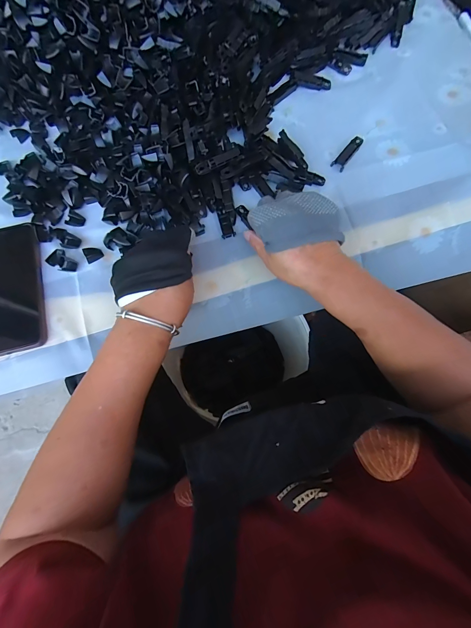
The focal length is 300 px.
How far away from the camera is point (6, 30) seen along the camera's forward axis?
17.01 inches

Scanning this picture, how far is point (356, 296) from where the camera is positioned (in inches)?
12.17

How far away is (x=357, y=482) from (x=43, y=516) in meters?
0.240

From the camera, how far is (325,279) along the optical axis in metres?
0.316

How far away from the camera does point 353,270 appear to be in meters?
0.314

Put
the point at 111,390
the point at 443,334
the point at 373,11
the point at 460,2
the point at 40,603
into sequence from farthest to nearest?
the point at 460,2
the point at 373,11
the point at 443,334
the point at 111,390
the point at 40,603

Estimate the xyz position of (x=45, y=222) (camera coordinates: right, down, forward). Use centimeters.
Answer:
(-25.0, -12.1, 39.8)

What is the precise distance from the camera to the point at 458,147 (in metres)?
0.423

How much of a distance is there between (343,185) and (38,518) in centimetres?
47.8

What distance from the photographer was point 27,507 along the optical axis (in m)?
0.236

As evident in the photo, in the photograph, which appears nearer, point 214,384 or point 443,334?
point 443,334

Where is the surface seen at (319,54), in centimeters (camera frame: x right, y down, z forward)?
(12.8, -39.7, 46.2)

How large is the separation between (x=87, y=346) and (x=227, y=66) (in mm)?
439

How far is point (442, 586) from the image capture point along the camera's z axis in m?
0.151

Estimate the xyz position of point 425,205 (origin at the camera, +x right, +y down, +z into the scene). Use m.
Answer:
(0.251, -0.144, 0.401)

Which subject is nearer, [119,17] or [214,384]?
[119,17]

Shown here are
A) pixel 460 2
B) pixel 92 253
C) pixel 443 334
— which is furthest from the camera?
pixel 460 2

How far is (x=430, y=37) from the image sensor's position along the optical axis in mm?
484

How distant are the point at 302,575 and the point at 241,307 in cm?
26.8

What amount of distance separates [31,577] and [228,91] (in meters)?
0.534

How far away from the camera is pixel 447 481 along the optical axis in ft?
0.620

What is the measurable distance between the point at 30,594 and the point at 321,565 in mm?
172

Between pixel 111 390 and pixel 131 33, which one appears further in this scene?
pixel 131 33
